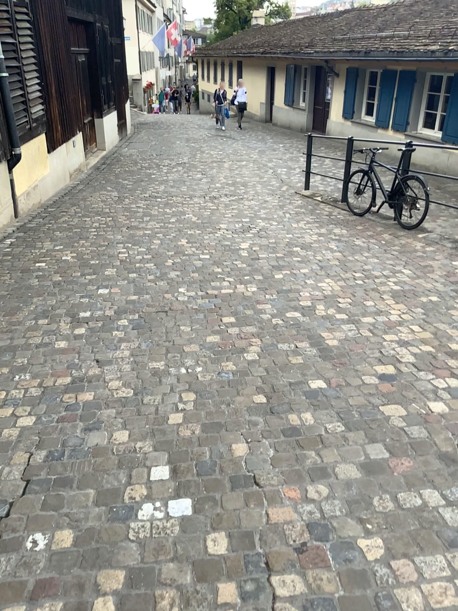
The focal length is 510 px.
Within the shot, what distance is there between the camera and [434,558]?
1.67 metres

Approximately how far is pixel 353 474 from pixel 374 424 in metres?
0.40

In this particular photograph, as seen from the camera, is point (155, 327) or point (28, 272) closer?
point (155, 327)

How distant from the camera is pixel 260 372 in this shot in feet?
9.61

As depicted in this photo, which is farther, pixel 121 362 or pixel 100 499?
pixel 121 362

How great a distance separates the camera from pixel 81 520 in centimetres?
187

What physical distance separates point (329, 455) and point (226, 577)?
0.75 m

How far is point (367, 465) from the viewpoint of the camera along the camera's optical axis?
2.12 meters

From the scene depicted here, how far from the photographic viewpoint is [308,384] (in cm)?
279

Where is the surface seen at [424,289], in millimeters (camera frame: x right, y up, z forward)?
(1605, 82, 4133)

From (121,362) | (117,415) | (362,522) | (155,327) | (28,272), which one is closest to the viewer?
(362,522)

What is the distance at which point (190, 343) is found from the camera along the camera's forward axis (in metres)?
3.31

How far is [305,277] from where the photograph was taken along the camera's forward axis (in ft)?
14.5

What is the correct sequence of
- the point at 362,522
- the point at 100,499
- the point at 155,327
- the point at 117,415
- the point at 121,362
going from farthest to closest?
1. the point at 155,327
2. the point at 121,362
3. the point at 117,415
4. the point at 100,499
5. the point at 362,522

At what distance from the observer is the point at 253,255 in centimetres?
494

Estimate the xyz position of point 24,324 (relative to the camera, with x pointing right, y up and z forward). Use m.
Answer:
(-1.46, -0.18, 3.61)

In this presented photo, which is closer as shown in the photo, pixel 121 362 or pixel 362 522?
pixel 362 522

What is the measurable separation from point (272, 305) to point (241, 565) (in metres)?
2.37

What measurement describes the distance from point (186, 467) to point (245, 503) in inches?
12.9

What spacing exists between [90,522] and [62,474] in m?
0.32

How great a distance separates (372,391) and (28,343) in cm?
218

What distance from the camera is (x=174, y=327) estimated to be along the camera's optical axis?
11.7 feet

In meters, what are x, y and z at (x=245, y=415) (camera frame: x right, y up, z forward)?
(0.09, -0.58, 2.51)
